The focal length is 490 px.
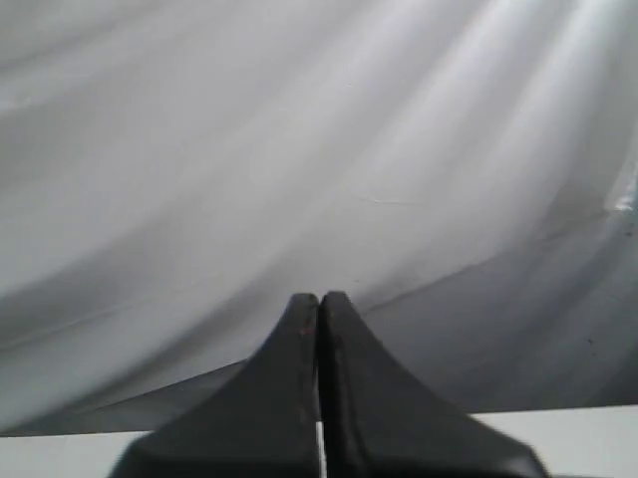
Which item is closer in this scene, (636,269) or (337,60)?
(337,60)

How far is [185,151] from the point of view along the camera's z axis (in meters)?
0.746

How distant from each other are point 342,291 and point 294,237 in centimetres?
14.8

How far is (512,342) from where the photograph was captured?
1.012 m

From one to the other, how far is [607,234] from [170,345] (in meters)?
0.834

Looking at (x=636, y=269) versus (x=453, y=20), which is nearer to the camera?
(x=453, y=20)

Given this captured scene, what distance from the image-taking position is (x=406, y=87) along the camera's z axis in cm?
75.8

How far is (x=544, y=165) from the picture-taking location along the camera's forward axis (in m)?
0.849

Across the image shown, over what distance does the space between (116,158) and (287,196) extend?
0.870 feet

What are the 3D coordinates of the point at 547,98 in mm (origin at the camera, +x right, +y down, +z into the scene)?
(371, -192, 797)

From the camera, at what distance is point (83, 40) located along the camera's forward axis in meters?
0.671

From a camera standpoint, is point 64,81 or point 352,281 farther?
point 352,281

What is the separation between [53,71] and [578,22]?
2.525 feet

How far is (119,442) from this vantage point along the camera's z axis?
658 millimetres

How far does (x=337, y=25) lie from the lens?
0.710m

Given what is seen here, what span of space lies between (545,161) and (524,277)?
0.773 feet

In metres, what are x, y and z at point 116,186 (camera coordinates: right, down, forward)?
(-0.306, -0.046, 0.750)

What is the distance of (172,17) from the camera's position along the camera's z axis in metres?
0.678

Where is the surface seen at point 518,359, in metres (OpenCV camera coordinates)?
(0.422, 0.299, 1.034)

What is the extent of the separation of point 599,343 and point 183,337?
33.55 inches

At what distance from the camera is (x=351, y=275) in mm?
890
